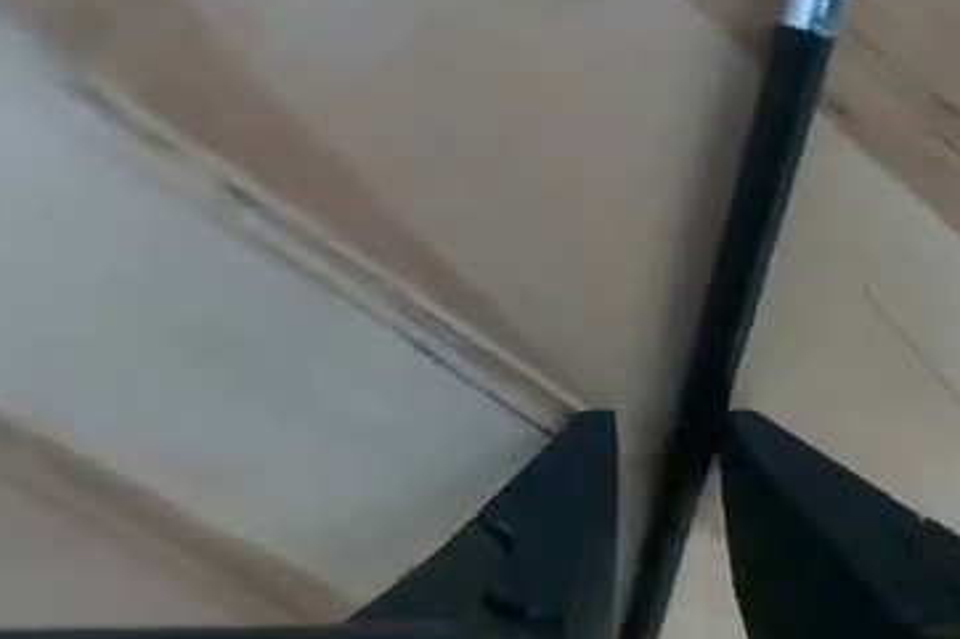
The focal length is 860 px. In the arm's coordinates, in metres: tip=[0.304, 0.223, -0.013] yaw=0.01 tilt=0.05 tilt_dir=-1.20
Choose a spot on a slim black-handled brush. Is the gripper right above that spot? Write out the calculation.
Slim black-handled brush: pixel (757, 239)
Where the gripper would land: (682, 442)
Gap right in the image ≈ 0.006 m
Gap up in the image ≈ 0.030 m
Image right, in the arm's axes = (cos(yaw), sin(yaw)) = (cos(0.01), sin(0.01)) = (1.000, 0.010)
Image up, in the arm's axes = (-sin(yaw), cos(yaw)) = (-0.010, 1.000)
Move = gap right · image right + gap up · image up = 0.006 · (1.000, 0.010) + 0.030 · (-0.010, 1.000) = (0.006, 0.030) m
Goal = tip + move = (0.304, 0.223) + (0.006, 0.030) = (0.310, 0.253) m
Distance to move = √(0.006² + 0.030²) = 0.031 m
Lined up (within 0.02 m)? 0.031 ≥ 0.02, so no
